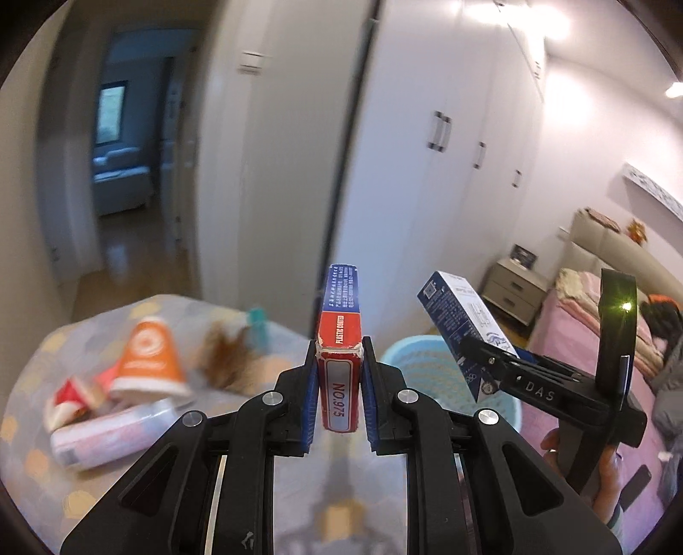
> Please verify whether the lens is less than 25 centimetres from the slim red card box seen at x=340, y=342. True or false?
true
> The surface at x=163, y=457 and the surface at x=399, y=424: how much farther off is the second one? (Unit: centimeters) Answer in a sentence.
The front-to-back separation from the surface at x=163, y=457 back to the surface at x=399, y=424 is 2.3 centimetres.
> Which lies at the greater depth: the surface at x=264, y=228 or the surface at x=395, y=439? Answer in a sentence.
Comparing how far the surface at x=264, y=228 and the surface at x=395, y=439 are from the camera, the farther is the surface at x=264, y=228.
> So how far away from us is the surface at x=544, y=371 in this picture? (Unit: centimeters) Answer in a sentence.
From the viewpoint of this photo, the surface at x=544, y=371 is 12.0 centimetres away.
